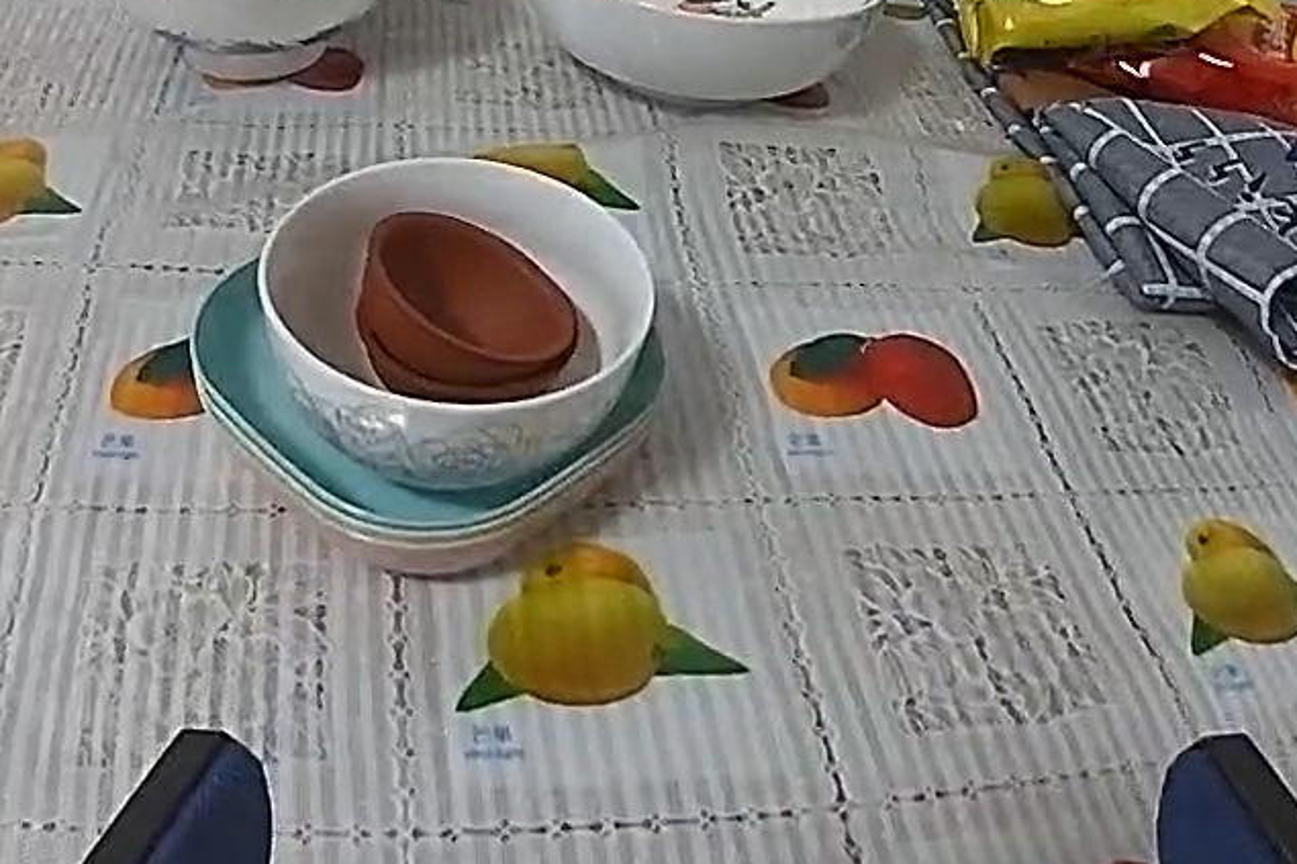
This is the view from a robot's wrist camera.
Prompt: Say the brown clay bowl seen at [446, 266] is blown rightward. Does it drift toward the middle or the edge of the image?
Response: the middle

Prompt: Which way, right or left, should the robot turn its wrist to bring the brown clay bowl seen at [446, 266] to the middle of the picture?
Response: left

